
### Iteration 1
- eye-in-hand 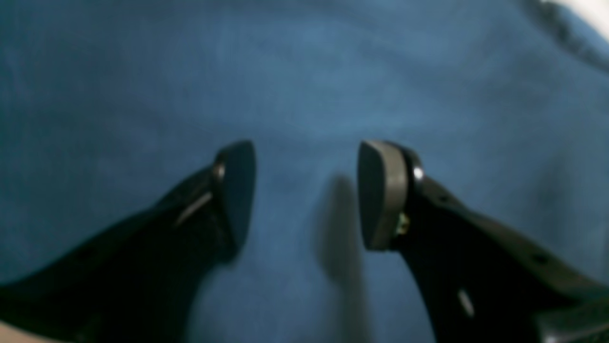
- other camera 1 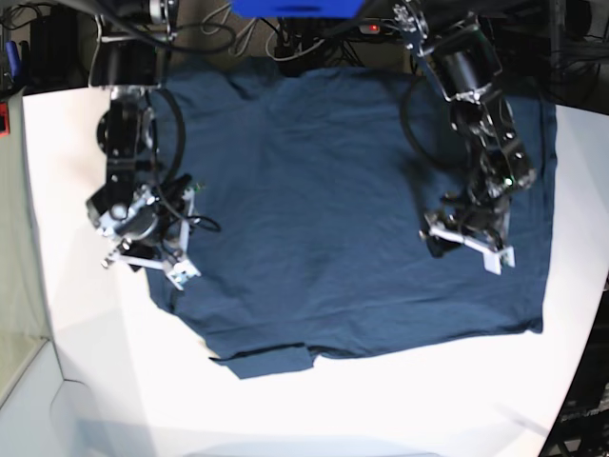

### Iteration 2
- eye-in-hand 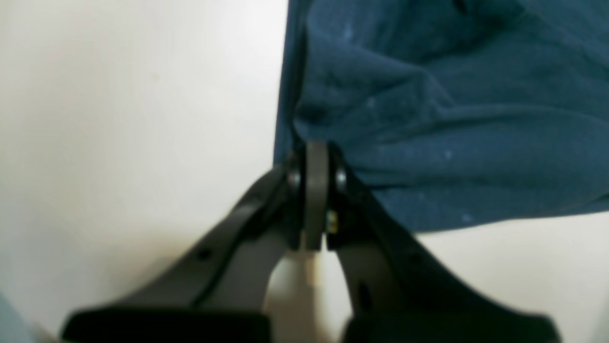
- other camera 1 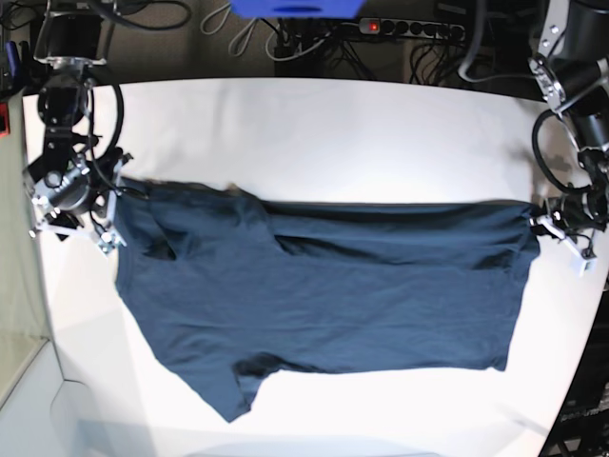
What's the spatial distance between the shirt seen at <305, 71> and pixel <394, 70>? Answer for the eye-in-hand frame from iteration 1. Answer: Approximately 6.0 cm
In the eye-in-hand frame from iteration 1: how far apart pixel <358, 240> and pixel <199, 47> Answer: Approximately 12.6 cm
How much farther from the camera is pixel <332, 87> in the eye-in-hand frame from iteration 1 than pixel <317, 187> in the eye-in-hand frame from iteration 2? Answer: 5.2 cm
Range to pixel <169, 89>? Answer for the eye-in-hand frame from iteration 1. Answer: Approximately 11.8 cm
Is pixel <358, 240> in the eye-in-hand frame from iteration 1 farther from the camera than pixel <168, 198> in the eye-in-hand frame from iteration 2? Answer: Yep
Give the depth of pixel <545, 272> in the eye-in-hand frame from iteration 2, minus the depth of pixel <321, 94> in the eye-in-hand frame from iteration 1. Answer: 2.9 cm
